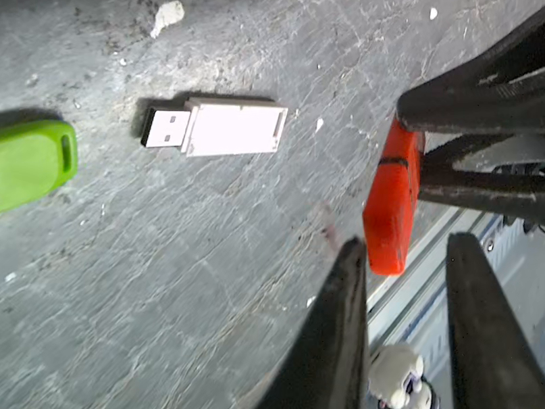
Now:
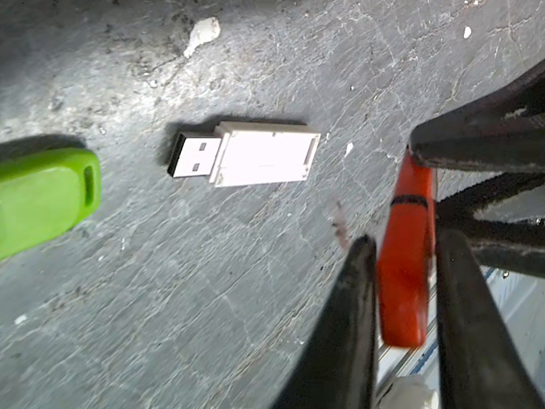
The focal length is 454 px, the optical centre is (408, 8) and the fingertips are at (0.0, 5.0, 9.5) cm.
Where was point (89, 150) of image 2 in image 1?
[65, 122]
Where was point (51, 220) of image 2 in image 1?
[33, 183]
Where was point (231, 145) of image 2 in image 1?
[200, 117]
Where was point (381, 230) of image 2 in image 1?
[364, 192]
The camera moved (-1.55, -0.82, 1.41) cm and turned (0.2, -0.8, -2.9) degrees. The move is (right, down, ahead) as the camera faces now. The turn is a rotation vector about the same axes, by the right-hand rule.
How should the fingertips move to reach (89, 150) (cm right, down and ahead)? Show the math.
Same point in image 1: (65, 122)
Lens distortion: small
Without the rotation = (65, 122) rotated by (-0.2, 0.8, 2.9) degrees = (69, 105)
Disparity in y = 105 - 150 = -45 px
Pixels from centre = 105 - 8 = 97 px
Depth = (focal length × move down - pixels from centre × move ahead) / disparity = (454 × (-0.82) - 97 × 1.41) / (-45) = (-372.28 - 136.77) / (-45) = -509.05 / (-45) = 11.3 cm
Right of the camera ≈ -7.9 cm
Down from the camera ≈ 3.3 cm
Offset = (right, down, depth) - fingertips = (-7.9, 3.3, 11.3) - (0.0, 5.0, 9.5) = (-7.9, -1.7, 1.8) cm
Is that point where the fingertips would close? no
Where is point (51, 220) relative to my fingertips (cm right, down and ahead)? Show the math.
Same point in image 1: (33, 183)
Lens distortion: small
Without the rotation = (33, 183) rotated by (-0.2, 0.8, 2.9) degrees = (35, 164)
Disparity in y = 164 - 220 = -56 px
Pixels from centre = 164 - 8 = 156 px
Depth = (focal length × move down - pixels from centre × move ahead) / disparity = (454 × (-0.82) - 156 × 1.41) / (-56) = (-372.28 - 219.96) / (-56) = -592.24 / (-56) = 10.6 cm
Right of the camera ≈ -8.3 cm
Down from the camera ≈ 4.6 cm
Offset = (right, down, depth) - fingertips = (-8.3, 4.6, 10.6) - (0.0, 5.0, 9.5) = (-8.3, -0.4, 1.1) cm
Is that point where the fingertips would close? no
